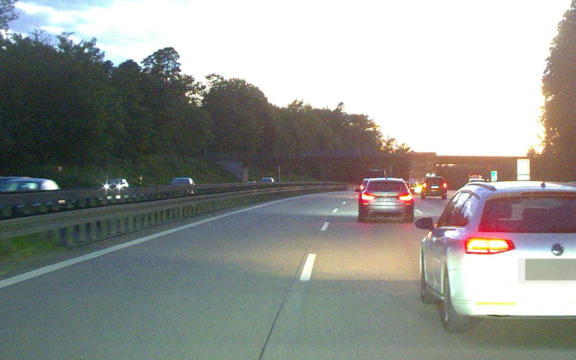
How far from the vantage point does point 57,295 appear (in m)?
15.8

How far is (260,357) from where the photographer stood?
10423 millimetres

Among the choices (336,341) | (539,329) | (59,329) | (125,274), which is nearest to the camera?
(539,329)

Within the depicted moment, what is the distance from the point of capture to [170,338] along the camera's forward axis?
11689mm

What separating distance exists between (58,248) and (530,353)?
15307 mm

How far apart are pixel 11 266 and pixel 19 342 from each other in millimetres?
9366

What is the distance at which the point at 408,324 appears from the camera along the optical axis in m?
12.9

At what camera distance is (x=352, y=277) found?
1870 cm

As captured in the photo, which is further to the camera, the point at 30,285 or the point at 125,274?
the point at 125,274

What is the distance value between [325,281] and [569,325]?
321 inches

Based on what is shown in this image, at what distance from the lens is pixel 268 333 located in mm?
12152

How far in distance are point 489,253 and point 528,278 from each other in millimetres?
457

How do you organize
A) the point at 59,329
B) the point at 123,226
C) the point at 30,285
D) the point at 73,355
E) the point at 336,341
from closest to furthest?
the point at 73,355 → the point at 336,341 → the point at 59,329 → the point at 30,285 → the point at 123,226

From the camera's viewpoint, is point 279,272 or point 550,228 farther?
point 279,272

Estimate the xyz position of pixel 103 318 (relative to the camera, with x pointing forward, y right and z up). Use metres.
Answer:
(13.44, -1.94, -1.44)

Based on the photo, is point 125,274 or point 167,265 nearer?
point 125,274

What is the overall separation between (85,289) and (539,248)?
8.09 meters

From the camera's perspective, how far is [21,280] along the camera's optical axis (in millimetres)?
18091

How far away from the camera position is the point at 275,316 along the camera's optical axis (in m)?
13.6

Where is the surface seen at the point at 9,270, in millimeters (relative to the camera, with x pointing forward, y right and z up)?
(19672, -4260, -1382)

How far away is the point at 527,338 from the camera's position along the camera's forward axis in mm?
9979

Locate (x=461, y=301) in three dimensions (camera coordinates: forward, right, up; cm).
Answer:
(1183, 161, -112)

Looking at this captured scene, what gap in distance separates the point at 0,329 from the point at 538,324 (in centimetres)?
537
